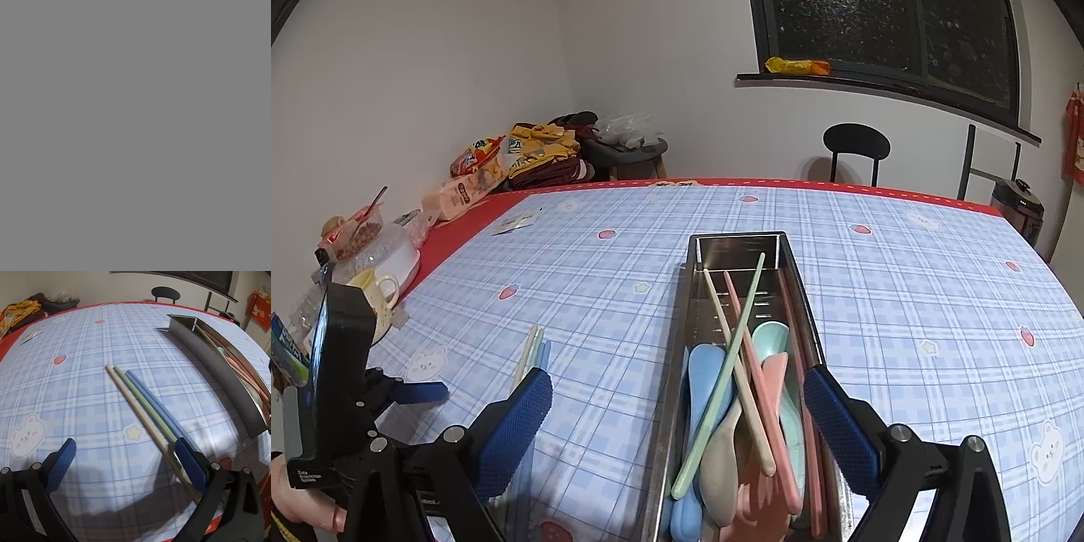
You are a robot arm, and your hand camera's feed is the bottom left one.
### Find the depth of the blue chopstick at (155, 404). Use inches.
5.7 inches

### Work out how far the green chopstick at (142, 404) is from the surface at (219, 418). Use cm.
10.5 centimetres

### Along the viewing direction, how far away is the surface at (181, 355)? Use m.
0.204 metres

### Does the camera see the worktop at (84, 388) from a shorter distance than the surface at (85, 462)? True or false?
false

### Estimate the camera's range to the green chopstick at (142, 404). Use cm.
14.7 centimetres

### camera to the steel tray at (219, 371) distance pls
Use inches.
6.4 inches

